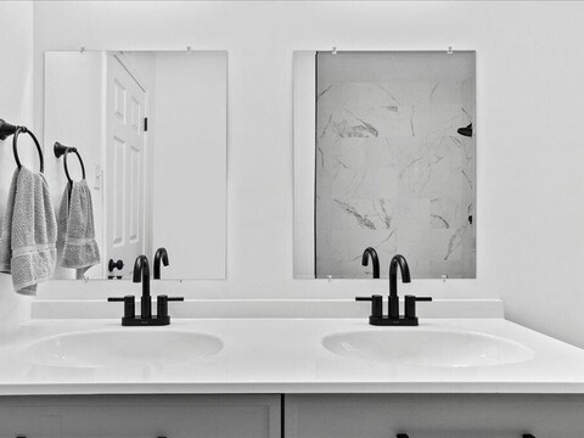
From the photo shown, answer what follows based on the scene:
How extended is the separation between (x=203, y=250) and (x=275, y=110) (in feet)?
1.56

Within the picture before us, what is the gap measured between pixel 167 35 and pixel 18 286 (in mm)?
857

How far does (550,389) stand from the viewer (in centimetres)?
97

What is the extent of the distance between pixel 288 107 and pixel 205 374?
0.90m

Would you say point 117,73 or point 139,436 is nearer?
point 139,436

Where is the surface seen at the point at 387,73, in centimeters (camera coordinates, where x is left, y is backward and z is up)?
(-29, -163, 44)

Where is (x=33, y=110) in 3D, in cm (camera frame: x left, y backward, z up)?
(79, -158, 33)

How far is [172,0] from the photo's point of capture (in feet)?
5.26

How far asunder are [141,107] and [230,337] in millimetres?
742

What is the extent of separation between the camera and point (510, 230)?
1637mm

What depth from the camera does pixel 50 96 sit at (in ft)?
5.19

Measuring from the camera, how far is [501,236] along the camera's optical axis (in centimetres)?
164

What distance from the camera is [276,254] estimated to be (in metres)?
1.60

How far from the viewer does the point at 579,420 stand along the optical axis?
1012mm

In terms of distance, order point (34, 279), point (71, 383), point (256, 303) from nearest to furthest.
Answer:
1. point (71, 383)
2. point (34, 279)
3. point (256, 303)

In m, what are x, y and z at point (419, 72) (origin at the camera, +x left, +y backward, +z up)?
(-0.38, -1.63, 0.45)

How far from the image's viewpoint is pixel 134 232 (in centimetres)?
157

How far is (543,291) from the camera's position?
164 cm

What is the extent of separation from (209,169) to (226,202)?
0.11 m

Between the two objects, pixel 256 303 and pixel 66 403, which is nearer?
pixel 66 403

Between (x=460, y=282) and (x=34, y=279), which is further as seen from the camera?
(x=460, y=282)

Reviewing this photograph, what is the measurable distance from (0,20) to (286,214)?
0.93 metres

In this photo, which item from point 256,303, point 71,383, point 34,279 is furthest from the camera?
point 256,303
